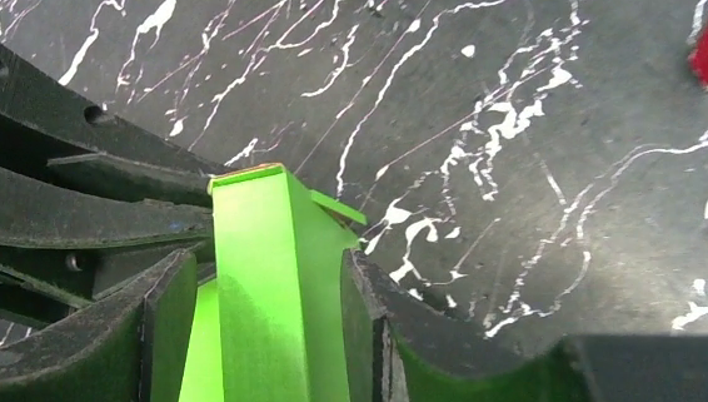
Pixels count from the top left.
**Question:** Please tell me the depth of the point at x=664, y=252 as seen from the camera. [inches] Answer in a sentence.
**Answer:** The camera is 8 inches from the point at x=664, y=252.

**Question:** what is distance of the point at x=500, y=309 to the camera
[inches] Answer in a sentence.
**Answer:** I'd say 8 inches.

**Question:** What depth does the camera see the point at x=129, y=203 at in inches? Tell me briefly.
**Answer:** 6 inches, roughly.

**Question:** Okay, the point at x=103, y=355 versus the point at x=323, y=274: which one's closer to the camera? Tell me briefly.
**Answer:** The point at x=103, y=355, I think.

**Question:** Is the point at x=131, y=378 farther from the camera than the point at x=648, y=72? Return a boolean.
**Answer:** False

